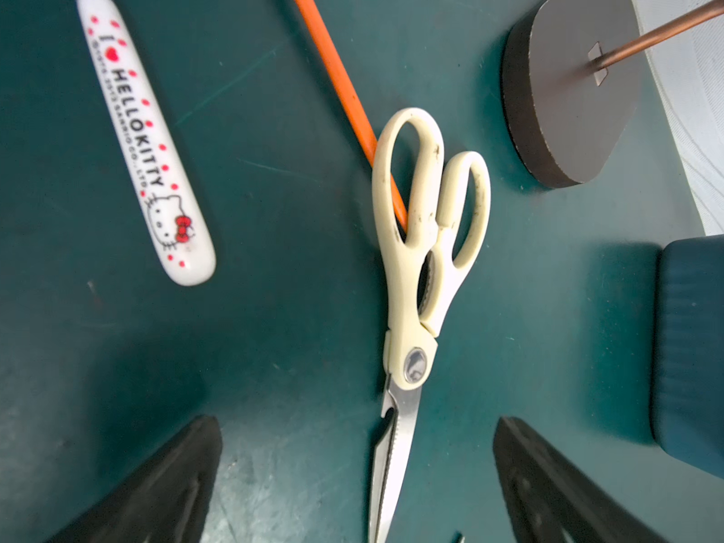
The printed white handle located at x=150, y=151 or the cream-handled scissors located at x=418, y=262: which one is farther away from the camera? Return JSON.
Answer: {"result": "cream-handled scissors"}
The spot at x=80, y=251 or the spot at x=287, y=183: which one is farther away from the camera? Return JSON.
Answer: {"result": "spot at x=287, y=183"}
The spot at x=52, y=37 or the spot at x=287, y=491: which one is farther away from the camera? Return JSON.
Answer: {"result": "spot at x=287, y=491"}
